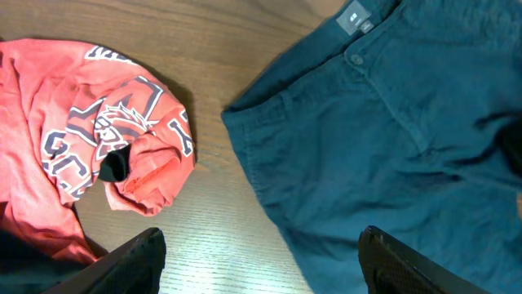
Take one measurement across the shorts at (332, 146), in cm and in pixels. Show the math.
Physical size ≈ 36.6 cm
Edges: (233, 146), (497, 146)
Size in the image = 497 - 233 = 264 px
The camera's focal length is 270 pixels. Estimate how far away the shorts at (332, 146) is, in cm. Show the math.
Depth = focal length · physical size / size in the image = 270 · 36.6 / 264 = 37.4 cm
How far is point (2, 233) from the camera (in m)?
0.286
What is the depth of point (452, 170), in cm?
36.0
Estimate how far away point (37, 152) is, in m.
0.284
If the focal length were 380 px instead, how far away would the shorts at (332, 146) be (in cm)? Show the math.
Depth = focal length · physical size / size in the image = 380 · 36.6 / 264 = 52.7 cm
